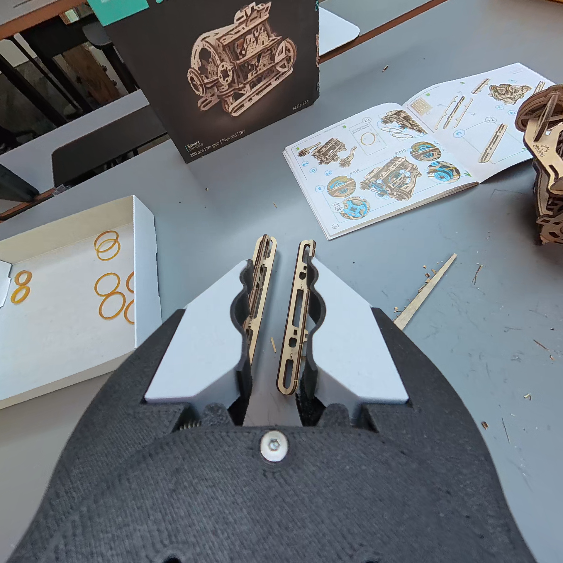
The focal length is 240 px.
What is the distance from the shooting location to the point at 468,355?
0.168 m

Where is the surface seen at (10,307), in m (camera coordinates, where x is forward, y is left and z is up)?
(0.254, 0.291, -0.028)

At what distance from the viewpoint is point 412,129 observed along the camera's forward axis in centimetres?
25.5

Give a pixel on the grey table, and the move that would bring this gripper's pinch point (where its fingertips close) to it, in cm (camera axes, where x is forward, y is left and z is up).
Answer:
(469, 352), offset (1.6, -13.5, -6.5)

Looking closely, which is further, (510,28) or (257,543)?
(510,28)

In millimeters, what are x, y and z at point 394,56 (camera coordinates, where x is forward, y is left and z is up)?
(331, -159, 315)

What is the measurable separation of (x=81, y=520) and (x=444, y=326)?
21.0 centimetres

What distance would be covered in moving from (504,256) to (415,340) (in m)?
0.105

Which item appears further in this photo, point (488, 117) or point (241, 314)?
point (488, 117)

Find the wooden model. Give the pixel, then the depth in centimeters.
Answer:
(243, 76), 25.5 centimeters

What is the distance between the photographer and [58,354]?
22.1 cm

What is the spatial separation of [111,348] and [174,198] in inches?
6.96

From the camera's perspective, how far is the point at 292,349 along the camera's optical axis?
0.178 metres

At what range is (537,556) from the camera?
0.410 ft

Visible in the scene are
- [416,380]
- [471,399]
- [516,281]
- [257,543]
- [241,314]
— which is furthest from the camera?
[516,281]

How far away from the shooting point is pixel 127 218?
0.271 metres

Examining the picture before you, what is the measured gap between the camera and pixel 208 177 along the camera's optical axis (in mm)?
291

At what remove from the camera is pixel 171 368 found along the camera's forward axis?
7.1 centimetres

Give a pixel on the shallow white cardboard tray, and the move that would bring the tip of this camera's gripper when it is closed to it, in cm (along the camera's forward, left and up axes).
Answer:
(143,274), offset (6.3, 12.6, -0.8)

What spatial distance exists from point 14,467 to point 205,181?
1.017 ft
